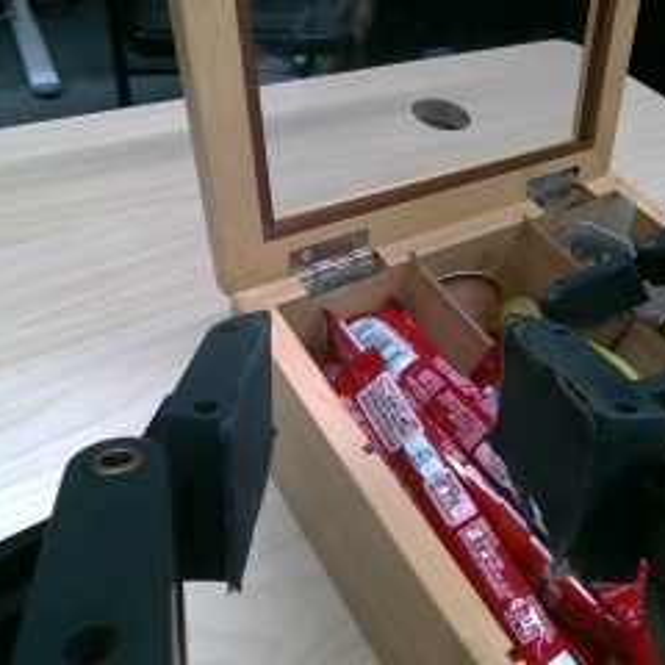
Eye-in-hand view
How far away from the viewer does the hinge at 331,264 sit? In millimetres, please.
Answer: 247 mm
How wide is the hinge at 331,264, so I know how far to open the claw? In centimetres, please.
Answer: 1.8 cm
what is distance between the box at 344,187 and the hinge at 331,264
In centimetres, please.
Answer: 3.2 cm
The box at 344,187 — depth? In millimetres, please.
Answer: 246 mm
